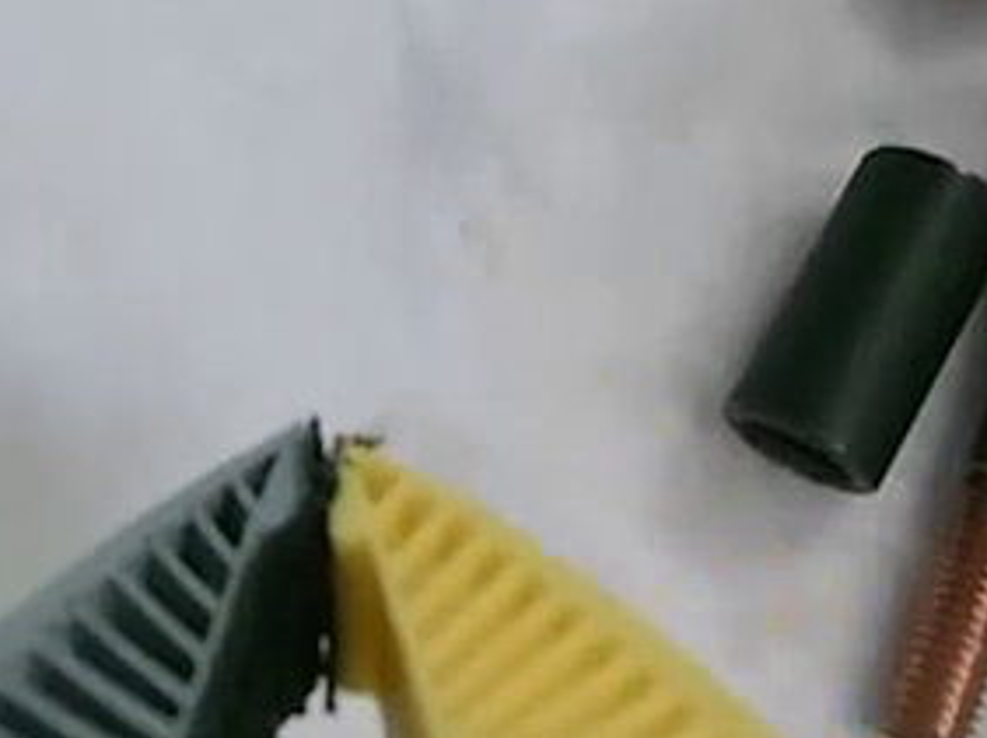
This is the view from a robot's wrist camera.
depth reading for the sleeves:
0.164 meters
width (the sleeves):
0.017 meters
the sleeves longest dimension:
0.037 meters
